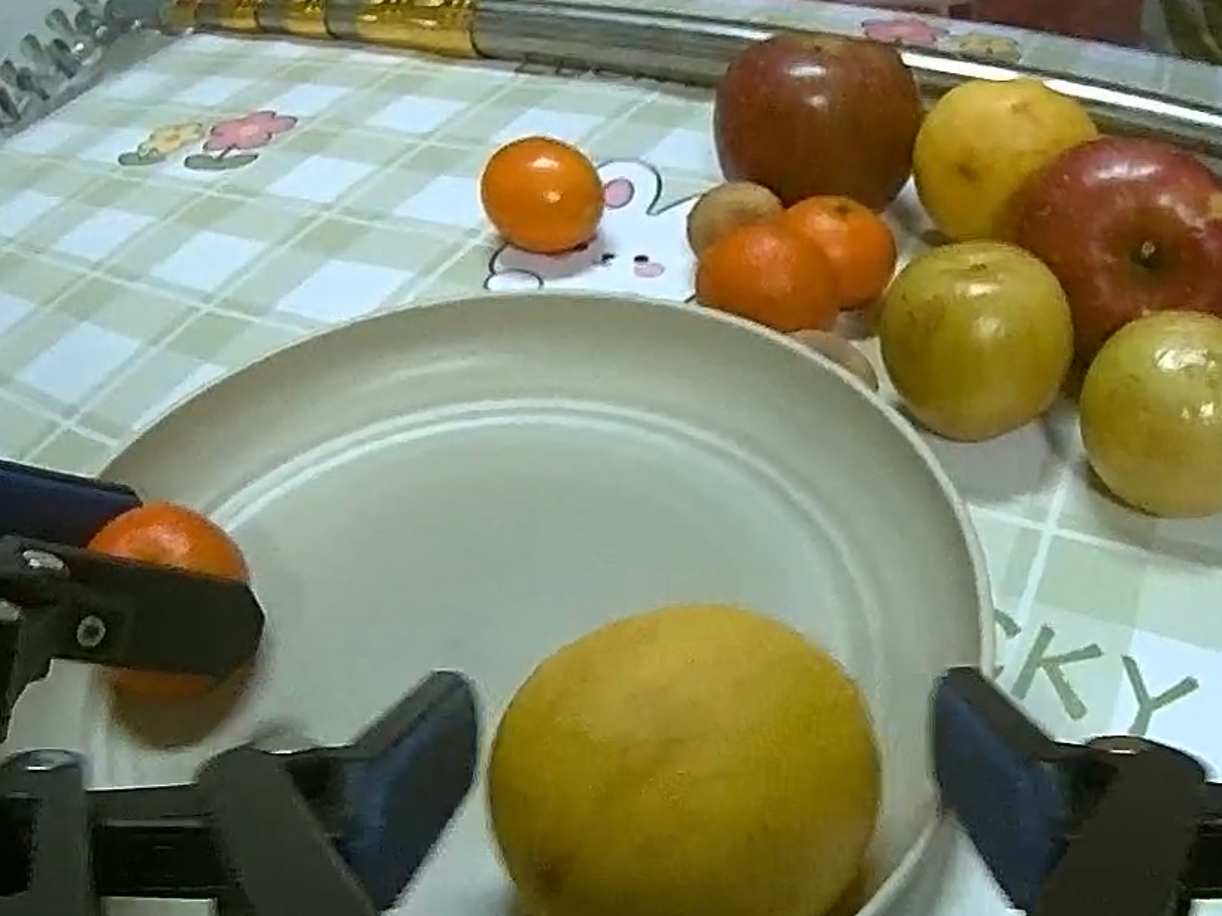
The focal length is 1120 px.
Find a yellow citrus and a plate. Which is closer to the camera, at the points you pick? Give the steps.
Yellow citrus: at (684, 791), depth: about 12.1 cm
Plate: at (519, 343), depth: about 26.8 cm
Compare the depths: 12.1 < 26.8
Answer: yellow citrus
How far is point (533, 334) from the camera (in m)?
0.27
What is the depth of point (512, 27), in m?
0.47
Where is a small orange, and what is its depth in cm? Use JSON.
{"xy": [169, 545], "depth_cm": 19.7}
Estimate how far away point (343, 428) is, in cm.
26.2
